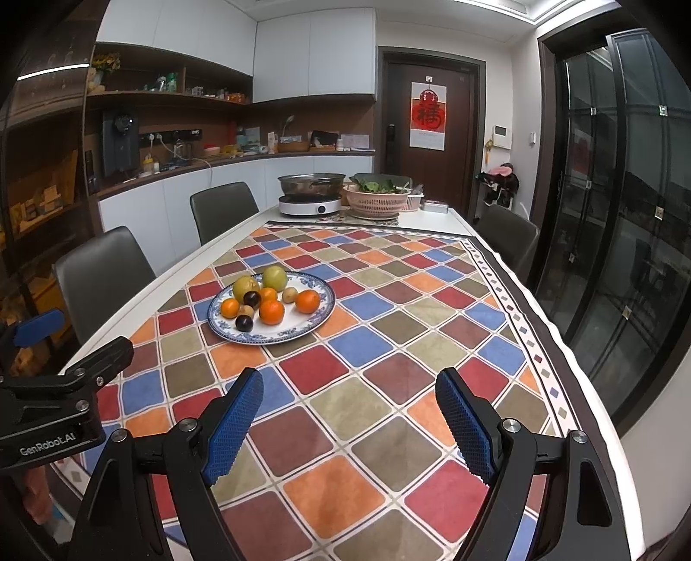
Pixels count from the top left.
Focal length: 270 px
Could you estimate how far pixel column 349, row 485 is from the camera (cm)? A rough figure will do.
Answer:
It's roughly 19cm from the lens.
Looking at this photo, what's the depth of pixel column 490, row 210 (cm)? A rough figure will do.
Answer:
Pixel column 490, row 210 sits about 89cm away.
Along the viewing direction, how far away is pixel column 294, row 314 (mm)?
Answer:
About 416mm from the camera.
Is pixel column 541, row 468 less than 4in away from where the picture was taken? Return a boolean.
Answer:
true
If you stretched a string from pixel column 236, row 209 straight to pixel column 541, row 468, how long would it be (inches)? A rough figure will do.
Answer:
Somewhere around 49in.
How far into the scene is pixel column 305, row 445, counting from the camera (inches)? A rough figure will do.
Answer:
Somewhere near 9in.
